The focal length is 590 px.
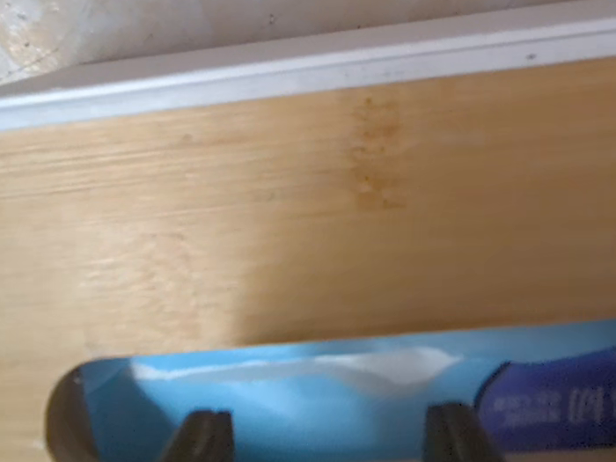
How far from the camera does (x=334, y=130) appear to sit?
97 millimetres

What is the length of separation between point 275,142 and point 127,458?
7.5 centimetres

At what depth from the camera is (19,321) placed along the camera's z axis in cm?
11.3

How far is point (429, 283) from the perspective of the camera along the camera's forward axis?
0.104m

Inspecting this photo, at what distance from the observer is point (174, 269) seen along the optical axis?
0.108 m

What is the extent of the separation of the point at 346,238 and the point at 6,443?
76mm

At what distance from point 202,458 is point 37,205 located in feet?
0.162

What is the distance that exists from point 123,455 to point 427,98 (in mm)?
94

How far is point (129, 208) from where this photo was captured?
0.104 metres

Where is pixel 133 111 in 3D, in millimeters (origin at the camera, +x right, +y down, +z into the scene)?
(-29, -19, 98)

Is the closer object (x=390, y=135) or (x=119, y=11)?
(x=390, y=135)

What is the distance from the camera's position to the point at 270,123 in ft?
0.320

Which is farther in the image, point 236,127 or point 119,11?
point 119,11

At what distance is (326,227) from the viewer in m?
0.103

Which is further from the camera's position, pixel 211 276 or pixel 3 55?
pixel 3 55

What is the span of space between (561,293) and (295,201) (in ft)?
0.155

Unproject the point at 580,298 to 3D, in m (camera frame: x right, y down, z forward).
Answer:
(0.046, 0.010, 0.103)

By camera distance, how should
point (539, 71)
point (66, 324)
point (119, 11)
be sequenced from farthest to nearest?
1. point (119, 11)
2. point (66, 324)
3. point (539, 71)

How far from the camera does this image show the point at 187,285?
10.8cm

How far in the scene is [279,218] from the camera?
10.3 centimetres

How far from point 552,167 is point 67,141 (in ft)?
0.266

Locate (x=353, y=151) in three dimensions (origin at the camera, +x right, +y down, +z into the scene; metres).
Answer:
(0.008, -0.013, 0.098)

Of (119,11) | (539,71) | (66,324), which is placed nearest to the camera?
(539,71)
